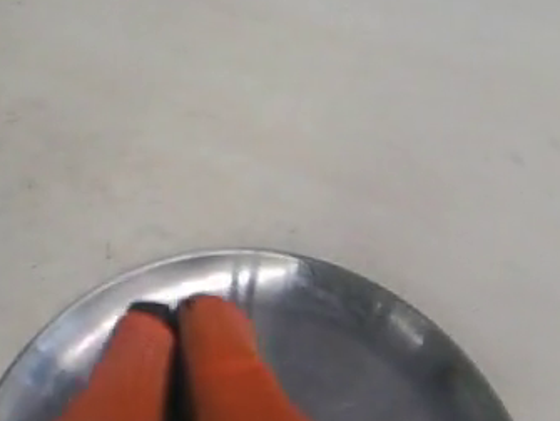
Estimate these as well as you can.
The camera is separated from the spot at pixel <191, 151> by 53 cm.
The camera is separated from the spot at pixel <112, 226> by 49 cm.
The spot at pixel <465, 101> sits 55 cm from the camera.
